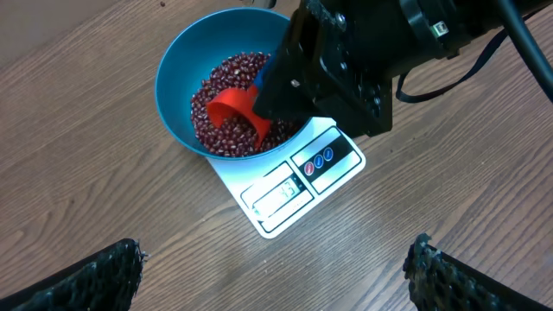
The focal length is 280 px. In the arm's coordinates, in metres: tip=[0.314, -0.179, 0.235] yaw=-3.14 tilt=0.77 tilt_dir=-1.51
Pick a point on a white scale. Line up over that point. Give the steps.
White scale: at (346, 164)
Where the gripper would land: (288, 249)
Offset right in the image ≈ 0.069 m
Offset up in the image ≈ 0.097 m
Image right, in the arm's axes = (cos(yaw), sin(yaw)) = (cos(-3.14), sin(-3.14)) = (-1.000, -0.002)
Image up, in the arm's axes = (-sin(yaw), cos(yaw)) = (0.002, -1.000)
Move = offset right × image right + offset up × image up = 0.069 × (-1.000, -0.002) + 0.097 × (0.002, -1.000) = (-0.069, -0.097) m
Goal = tip + move = (0.314, -0.179) + (-0.069, -0.097) = (0.245, -0.276) m
Length of the move = √((-0.069)² + (-0.097)²) = 0.119 m
Lined up to begin with (within 0.02 m)? 0.119 ≥ 0.02, so no
